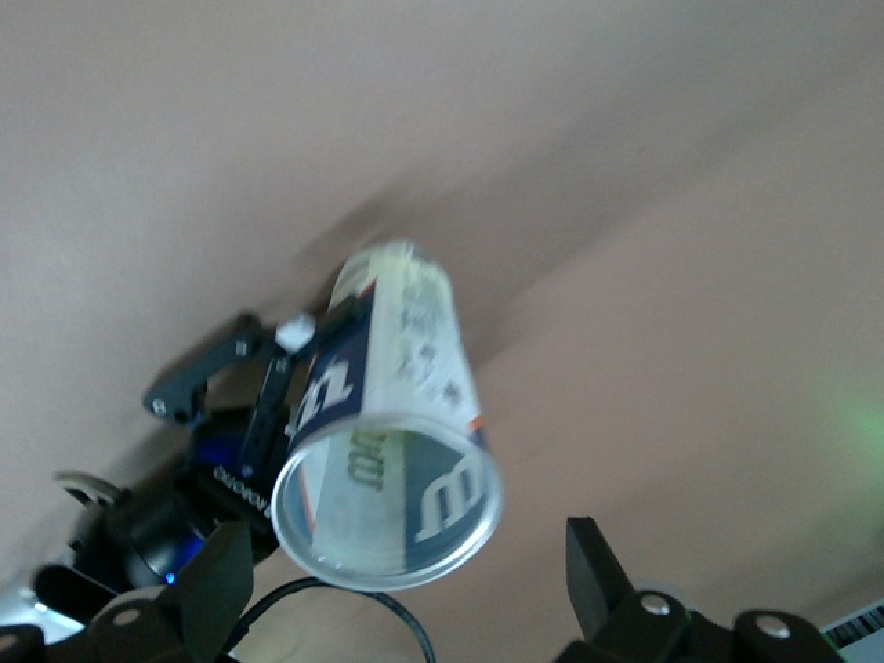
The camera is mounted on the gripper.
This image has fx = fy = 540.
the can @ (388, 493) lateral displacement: 15 mm left
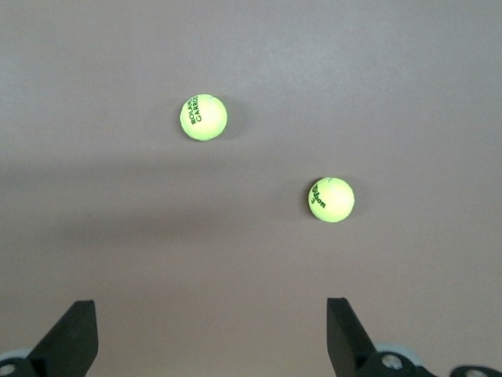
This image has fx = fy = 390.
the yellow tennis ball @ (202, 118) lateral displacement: 35 mm left
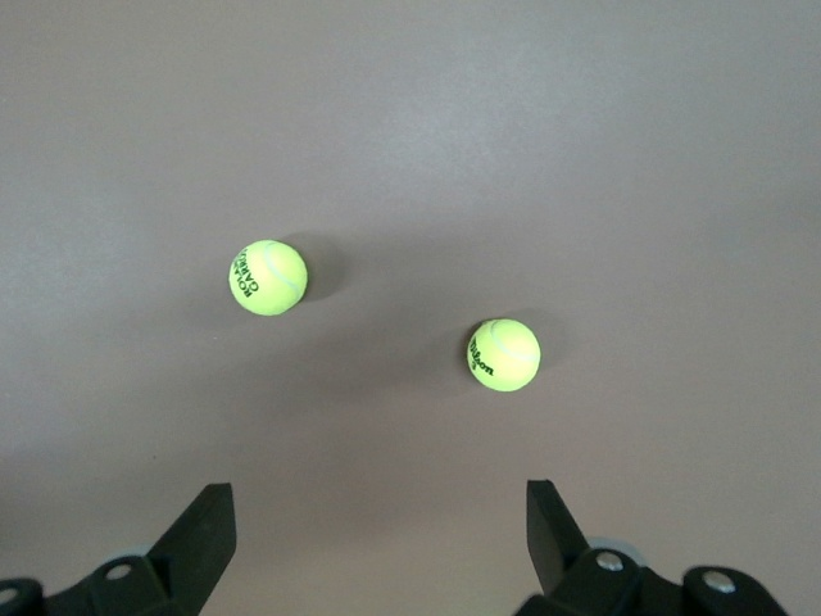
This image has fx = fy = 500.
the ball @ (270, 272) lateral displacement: 109 mm left
